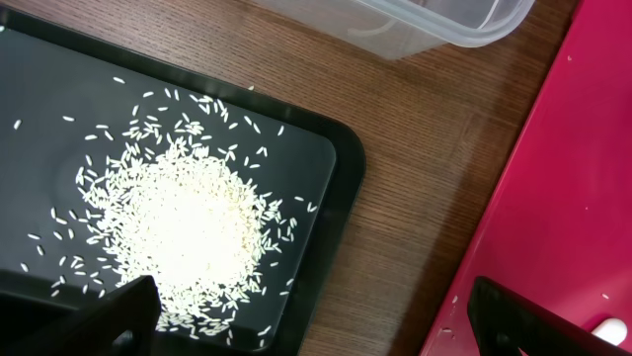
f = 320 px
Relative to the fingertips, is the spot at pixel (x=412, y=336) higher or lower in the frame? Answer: Lower.
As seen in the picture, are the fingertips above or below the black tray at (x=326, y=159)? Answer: Below.
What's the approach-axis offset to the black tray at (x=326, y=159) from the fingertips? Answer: 127mm.
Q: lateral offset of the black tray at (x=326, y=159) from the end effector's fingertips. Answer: Right: 7mm.
